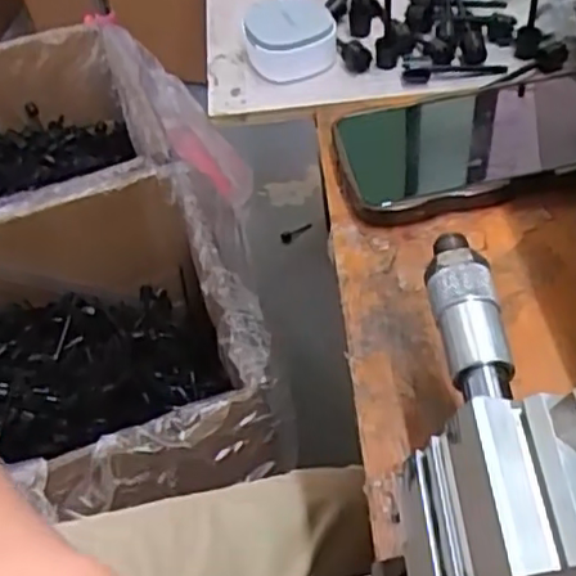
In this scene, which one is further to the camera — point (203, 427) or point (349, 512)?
point (203, 427)

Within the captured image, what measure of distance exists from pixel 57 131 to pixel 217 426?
616 mm

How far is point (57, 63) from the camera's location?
1028 millimetres

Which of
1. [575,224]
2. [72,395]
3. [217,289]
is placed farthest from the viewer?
[72,395]

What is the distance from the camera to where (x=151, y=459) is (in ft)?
2.020

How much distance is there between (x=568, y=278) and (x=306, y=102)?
19.4 centimetres

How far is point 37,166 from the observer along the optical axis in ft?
3.197

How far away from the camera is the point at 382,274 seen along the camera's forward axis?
1.198 ft

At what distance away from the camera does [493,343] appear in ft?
0.821

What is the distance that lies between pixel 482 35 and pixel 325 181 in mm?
154

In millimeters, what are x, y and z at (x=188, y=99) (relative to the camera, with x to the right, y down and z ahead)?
(-143, -271, 1096)

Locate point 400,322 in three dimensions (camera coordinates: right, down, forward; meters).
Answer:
(0.052, 0.016, 0.347)

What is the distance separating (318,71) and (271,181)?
957 millimetres

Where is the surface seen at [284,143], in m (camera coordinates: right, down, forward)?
(-0.005, -0.255, 1.340)

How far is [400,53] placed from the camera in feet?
1.530

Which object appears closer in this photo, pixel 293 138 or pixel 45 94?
pixel 45 94

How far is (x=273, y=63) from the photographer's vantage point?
46.1 cm

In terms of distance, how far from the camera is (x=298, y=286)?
1.291 m

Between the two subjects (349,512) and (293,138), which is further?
(293,138)

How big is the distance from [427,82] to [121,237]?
0.490m

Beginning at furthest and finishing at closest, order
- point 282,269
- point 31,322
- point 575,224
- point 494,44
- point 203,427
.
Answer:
point 282,269 > point 31,322 > point 203,427 > point 494,44 > point 575,224

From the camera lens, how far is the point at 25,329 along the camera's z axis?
0.902m

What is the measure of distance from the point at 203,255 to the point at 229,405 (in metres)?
0.176
